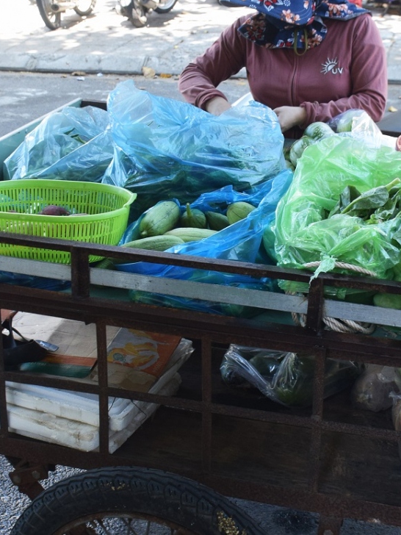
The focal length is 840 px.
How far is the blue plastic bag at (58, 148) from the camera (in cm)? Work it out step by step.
Endpoints: (5, 159), (112, 158)
Physical size ≈ 31.5 cm
Size in the image = √((112 - 5)² + (159 - 158)²) = 107 px
Distance = focal length · physical size / size in the image = 840 · 31.5 / 107 = 247.3 cm
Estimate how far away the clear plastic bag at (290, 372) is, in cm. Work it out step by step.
Endpoints: (220, 365), (349, 386)
Physical size ≈ 31.0 cm
Size in the image = √((349 - 220)² + (386 - 365)²) = 131 px
Distance = focal length · physical size / size in the image = 840 · 31.0 / 131 = 198.8 cm
